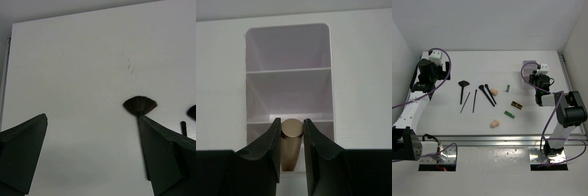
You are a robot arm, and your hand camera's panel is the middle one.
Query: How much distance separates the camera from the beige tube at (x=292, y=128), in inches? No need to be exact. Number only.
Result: 5
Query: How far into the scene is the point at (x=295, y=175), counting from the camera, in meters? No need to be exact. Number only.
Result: 0.22
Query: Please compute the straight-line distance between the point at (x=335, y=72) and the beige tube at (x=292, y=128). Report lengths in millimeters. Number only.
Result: 208
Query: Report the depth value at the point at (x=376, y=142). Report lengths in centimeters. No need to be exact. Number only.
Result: 23
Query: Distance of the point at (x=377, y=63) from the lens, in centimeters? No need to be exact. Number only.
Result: 31
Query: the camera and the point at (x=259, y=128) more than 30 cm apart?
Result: No.
